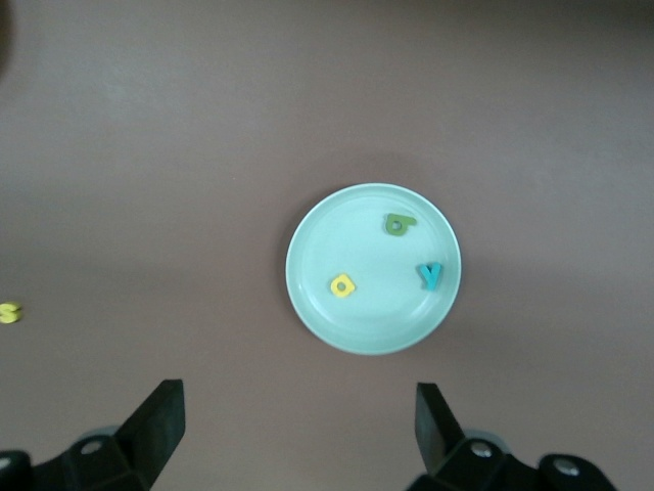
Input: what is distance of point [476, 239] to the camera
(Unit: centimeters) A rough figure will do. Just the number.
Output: 47
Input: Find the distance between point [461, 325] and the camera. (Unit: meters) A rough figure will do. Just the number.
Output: 0.49
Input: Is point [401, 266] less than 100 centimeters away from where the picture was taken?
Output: Yes.
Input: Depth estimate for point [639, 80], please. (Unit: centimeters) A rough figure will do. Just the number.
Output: 44
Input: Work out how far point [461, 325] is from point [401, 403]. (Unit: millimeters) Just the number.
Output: 127
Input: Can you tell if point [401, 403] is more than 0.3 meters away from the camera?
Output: Yes.
